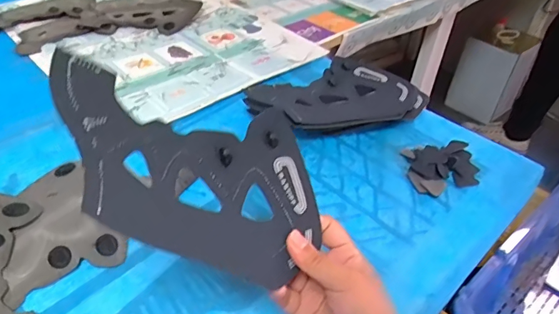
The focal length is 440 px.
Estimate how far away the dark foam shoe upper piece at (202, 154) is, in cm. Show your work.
Edges: (56, 49), (319, 246)
Real size ≈ 21.7 cm
Size in pixels = √((319 − 56)² + (246 − 49)²) = 329 px
Distance = focal length × real size / size in pixels = 440 × 21.7 / 329 = 29.0 cm
